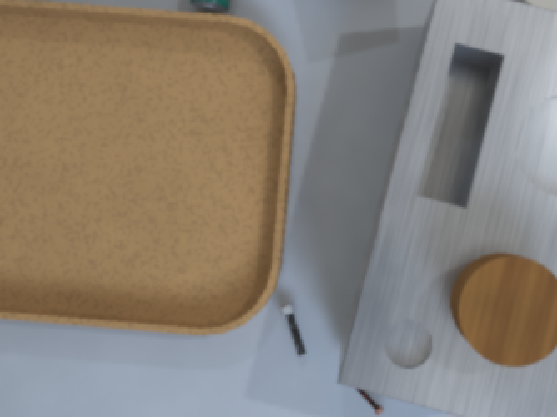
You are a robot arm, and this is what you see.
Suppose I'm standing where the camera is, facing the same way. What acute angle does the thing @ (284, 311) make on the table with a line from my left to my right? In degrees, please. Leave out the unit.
72
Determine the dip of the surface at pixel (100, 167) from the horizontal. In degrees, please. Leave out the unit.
0
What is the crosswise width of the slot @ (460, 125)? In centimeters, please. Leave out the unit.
2.2
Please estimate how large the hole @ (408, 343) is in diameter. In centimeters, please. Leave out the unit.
2.1
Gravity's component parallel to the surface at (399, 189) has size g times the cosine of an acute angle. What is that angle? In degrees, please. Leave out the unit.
89
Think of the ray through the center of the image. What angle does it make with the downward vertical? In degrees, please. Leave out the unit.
6
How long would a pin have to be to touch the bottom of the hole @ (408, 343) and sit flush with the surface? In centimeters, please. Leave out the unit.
0.4
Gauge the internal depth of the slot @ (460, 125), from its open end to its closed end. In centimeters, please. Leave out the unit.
3.4
